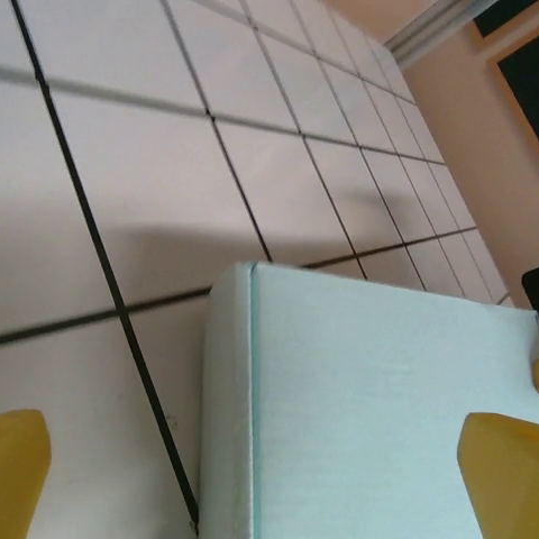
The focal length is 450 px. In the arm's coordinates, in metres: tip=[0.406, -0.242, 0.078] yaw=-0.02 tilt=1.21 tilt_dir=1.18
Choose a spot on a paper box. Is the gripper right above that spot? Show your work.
Paper box: at (384, 404)
Going straight down, the gripper lands at: (92, 475)
Offset right in the image ≈ 0.078 m
Offset up in the image ≈ 0.027 m
Image right, in the arm's axes = (cos(yaw), sin(yaw)) = (cos(-0.02), sin(-0.02)) = (1.000, -0.020)
Image up, in the arm's axes = (-sin(yaw), cos(yaw)) = (0.020, 1.000)
Move = offset right × image right + offset up × image up = 0.078 × (1.000, -0.020) + 0.027 × (0.020, 1.000) = (0.079, 0.025) m
Goal = tip + move = (0.406, -0.242) + (0.079, 0.025) = (0.485, -0.217) m
Distance to move = √(0.079² + 0.025²) = 0.083 m
Lined up (within 0.02 m)? 0.083 ≥ 0.02, so no
